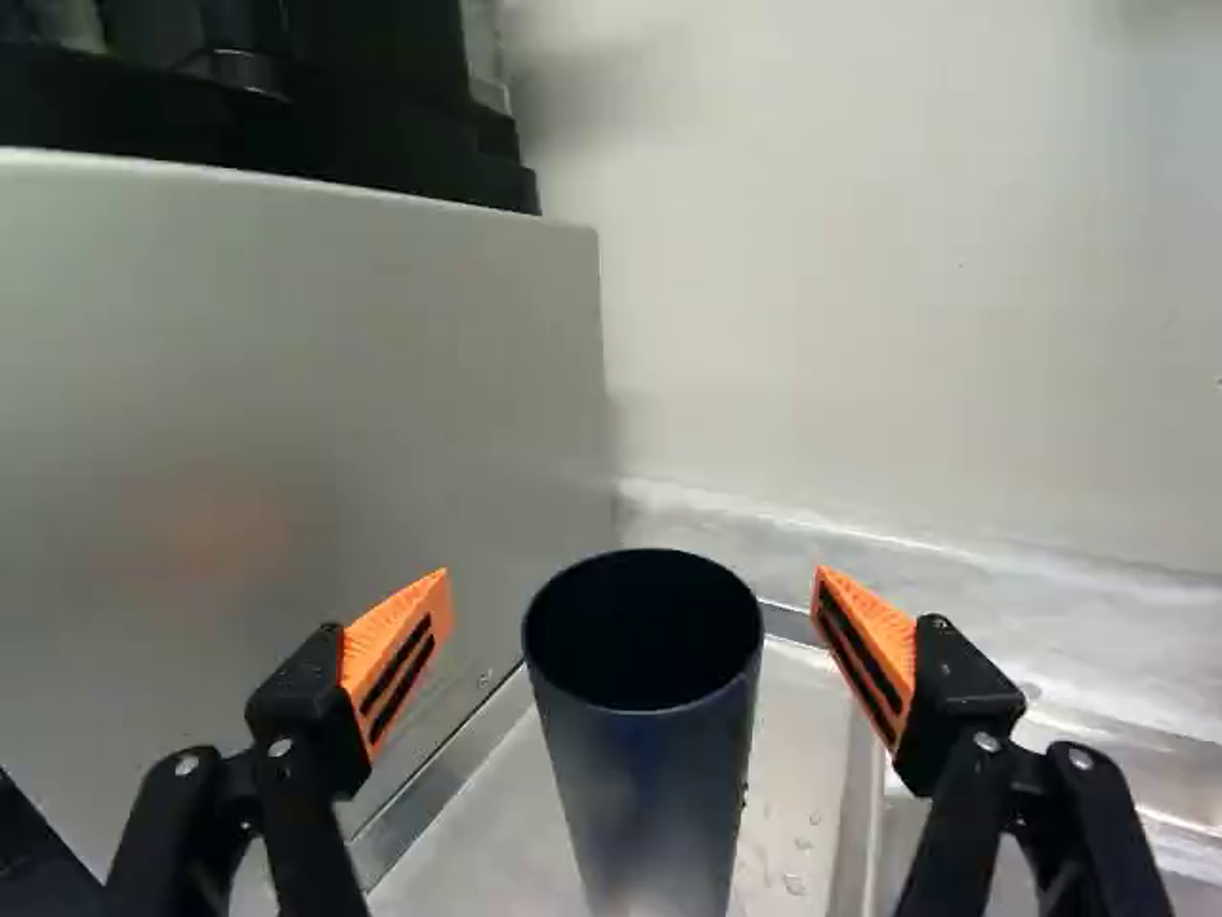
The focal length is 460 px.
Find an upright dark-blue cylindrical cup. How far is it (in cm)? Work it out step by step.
Pixel: (650, 784)
Endpoints: (543, 732), (751, 732)
Apparent size = 751 - 543 = 208 px
Actual size ~ 6.9 cm
Depth = focal length * actual size / apparent size = 460 * 6.9 / 208 = 15.3 cm
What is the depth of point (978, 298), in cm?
30.4
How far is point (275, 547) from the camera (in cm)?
17.6
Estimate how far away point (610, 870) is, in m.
0.17
